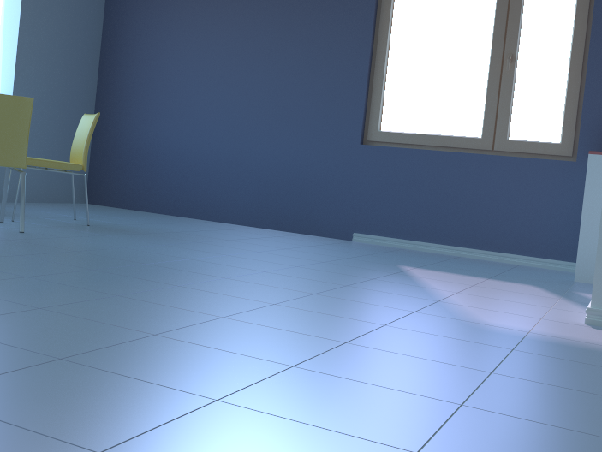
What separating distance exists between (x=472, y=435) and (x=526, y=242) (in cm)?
389

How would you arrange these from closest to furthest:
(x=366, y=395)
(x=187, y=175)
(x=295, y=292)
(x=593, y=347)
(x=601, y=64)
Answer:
1. (x=366, y=395)
2. (x=593, y=347)
3. (x=295, y=292)
4. (x=601, y=64)
5. (x=187, y=175)

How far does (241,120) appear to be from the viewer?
597 centimetres

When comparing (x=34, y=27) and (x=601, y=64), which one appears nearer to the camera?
(x=601, y=64)

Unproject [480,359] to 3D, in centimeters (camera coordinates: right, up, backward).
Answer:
(48, -36, -210)

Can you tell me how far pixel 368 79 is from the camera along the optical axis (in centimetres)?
558

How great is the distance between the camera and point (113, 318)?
208 centimetres

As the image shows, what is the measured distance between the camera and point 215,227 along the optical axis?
5546mm

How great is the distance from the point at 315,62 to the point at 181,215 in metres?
1.66

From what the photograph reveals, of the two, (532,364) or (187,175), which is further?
(187,175)

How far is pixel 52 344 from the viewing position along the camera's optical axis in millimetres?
1722

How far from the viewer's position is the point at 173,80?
622cm

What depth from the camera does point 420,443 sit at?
4.44ft

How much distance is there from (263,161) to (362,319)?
3.55 metres

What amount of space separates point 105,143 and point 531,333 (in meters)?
4.76

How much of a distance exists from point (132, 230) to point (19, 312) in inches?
103

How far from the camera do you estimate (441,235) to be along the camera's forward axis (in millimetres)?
5357

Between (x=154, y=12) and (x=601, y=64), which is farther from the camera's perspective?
(x=154, y=12)

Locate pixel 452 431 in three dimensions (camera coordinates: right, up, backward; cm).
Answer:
(28, -38, -145)

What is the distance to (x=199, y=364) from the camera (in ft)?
5.58

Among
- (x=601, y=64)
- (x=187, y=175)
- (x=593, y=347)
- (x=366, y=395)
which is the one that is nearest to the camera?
(x=366, y=395)

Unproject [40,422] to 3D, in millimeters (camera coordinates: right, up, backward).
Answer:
(-424, -320, -1229)

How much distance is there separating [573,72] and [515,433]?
4.06 meters
